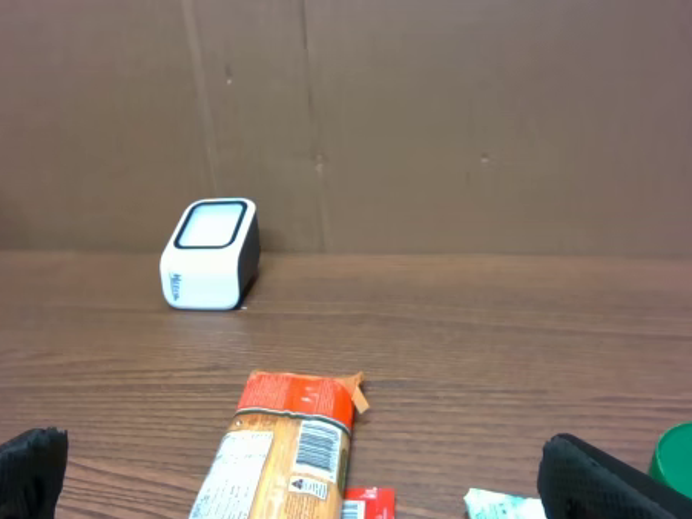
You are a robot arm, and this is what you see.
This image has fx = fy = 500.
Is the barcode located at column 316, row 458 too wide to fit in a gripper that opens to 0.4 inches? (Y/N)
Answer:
Y
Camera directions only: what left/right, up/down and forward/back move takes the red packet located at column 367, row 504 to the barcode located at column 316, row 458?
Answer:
left by 1.2 inches; up by 1.0 inches; forward by 0.3 inches
